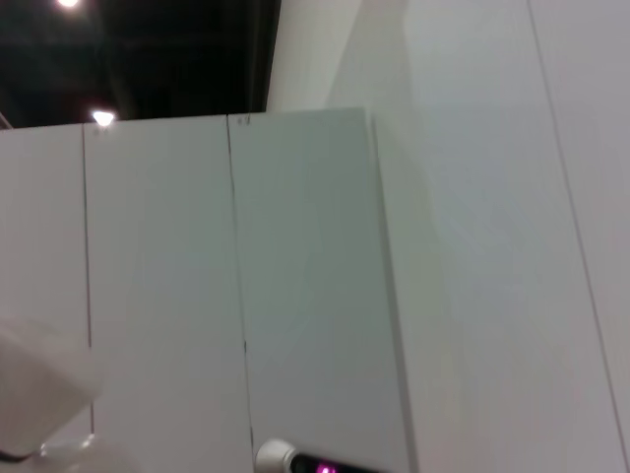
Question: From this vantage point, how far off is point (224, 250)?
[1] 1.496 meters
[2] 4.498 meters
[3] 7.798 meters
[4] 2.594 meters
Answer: 1

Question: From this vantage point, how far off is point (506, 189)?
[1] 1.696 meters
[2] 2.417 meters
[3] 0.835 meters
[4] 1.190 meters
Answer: 3

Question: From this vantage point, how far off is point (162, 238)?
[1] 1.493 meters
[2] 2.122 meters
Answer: 1

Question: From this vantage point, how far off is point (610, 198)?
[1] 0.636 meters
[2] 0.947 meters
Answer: 1

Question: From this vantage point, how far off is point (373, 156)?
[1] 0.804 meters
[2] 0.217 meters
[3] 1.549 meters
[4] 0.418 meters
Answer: 3

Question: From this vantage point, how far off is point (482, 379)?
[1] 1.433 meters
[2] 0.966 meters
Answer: 2

